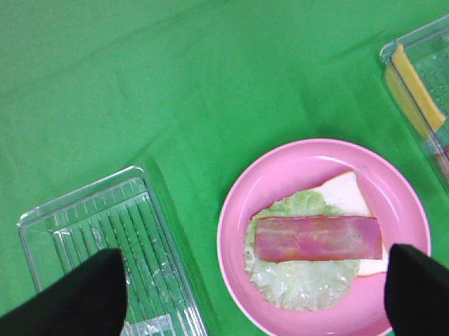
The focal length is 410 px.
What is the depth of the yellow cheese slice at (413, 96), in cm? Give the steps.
Physical size ≈ 8.4 cm
Edges: (392, 61), (434, 131)
Apparent size = sqrt((434 - 392)^2 + (131 - 61)^2) = 82 px
Distance from the camera = focal length * physical size / apparent size = 410 * 8.4 / 82 = 42.0 cm
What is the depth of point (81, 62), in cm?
49.5
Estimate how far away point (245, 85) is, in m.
0.48
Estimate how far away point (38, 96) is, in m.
0.49
